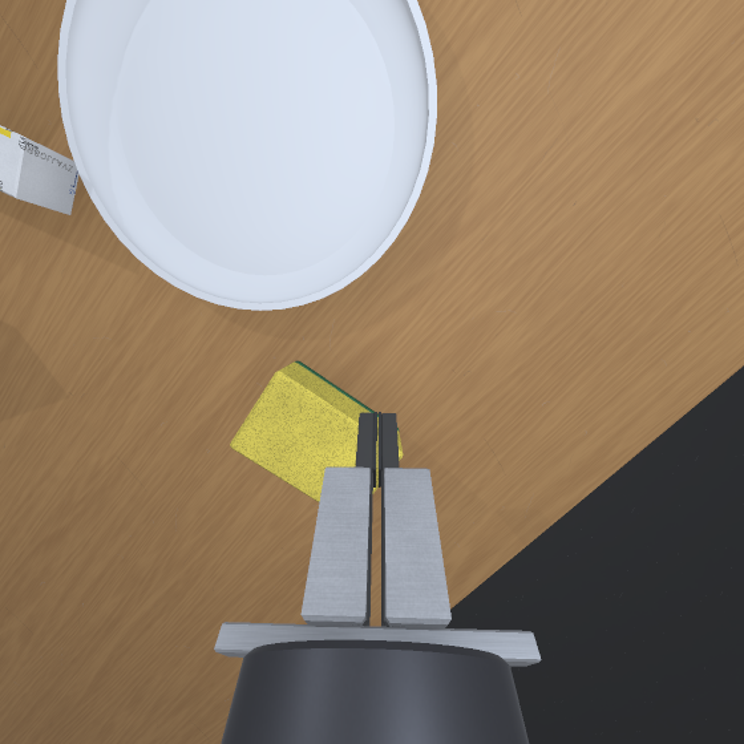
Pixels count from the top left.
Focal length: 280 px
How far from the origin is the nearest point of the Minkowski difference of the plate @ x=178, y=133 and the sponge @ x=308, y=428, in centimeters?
3.4

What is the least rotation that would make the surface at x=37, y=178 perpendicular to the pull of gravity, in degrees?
90

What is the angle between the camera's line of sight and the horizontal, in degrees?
78

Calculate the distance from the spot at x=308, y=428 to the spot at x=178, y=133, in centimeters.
18.8

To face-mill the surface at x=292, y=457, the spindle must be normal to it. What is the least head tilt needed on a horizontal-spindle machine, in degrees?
90

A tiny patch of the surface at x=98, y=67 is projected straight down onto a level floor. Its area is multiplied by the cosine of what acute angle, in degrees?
23

